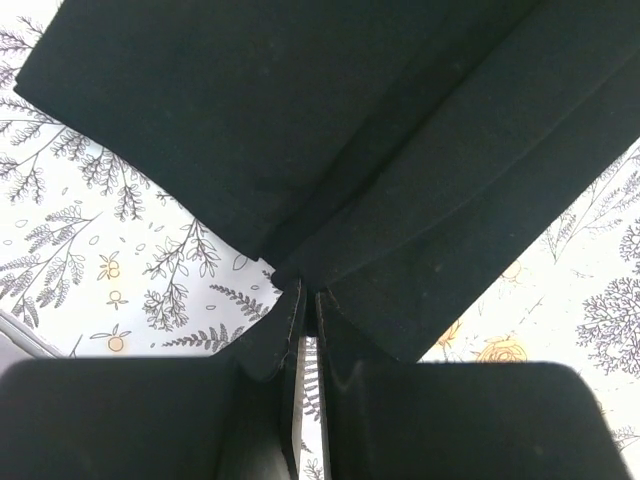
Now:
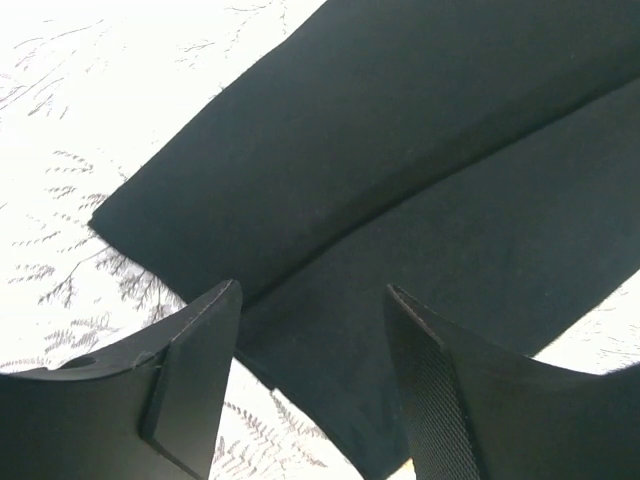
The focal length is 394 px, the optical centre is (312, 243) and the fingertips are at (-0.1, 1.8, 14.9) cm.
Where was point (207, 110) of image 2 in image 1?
out of view
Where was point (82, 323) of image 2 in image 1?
[56, 218]
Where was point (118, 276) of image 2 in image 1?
[78, 161]
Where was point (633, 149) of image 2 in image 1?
out of view
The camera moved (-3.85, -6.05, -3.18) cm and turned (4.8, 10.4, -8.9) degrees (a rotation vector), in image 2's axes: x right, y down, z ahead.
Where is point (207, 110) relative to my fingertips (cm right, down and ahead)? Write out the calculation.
Match in image 1: out of view, so can't triangulate
Depth by eye ≈ 18.9 cm
Right of the camera = (x - centre x) × depth / focal length = (207 - 312) × 18.9 / 394 = -5.0 cm
Down from the camera = (y - centre y) × depth / focal length = (110 - 243) × 18.9 / 394 = -6.4 cm
Offset = (right, down, depth) - fingertips = (-5.0, -6.4, 18.9) - (-0.1, 1.8, 14.9) = (-4.9, -8.2, 4.0) cm
Between the fingers? no
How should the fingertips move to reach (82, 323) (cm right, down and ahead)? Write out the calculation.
Match in image 1: (56, 218)
Lens distortion: small
With the camera's turn undone = (56, 218) rotated by (-4.8, -10.4, 8.9) degrees = (-52, 199)
Disparity in x = -52 - 82 = -134 px
Pixels from centre = -52 - 312 = -364 px
Depth = (focal length × move right - pixels from centre × move ahead) / disparity = (394 × (-3.85) - (-364) × (-3.18)) / (-134) = (-1516.9 - 1157.52) / (-134) = -2674.42 / (-134) = 20.0 cm
Right of the camera = (x - centre x) × depth / focal length = (82 - 312) × 20.0 / 394 = -11.7 cm
Down from the camera = (y - centre y) × depth / focal length = (323 - 243) × 20.0 / 394 = 4.1 cm
Offset = (right, down, depth) - fingertips = (-11.7, 4.1, 20.0) - (-0.1, 1.8, 14.9) = (-11.6, 2.3, 5.1) cm
Between the fingers? no
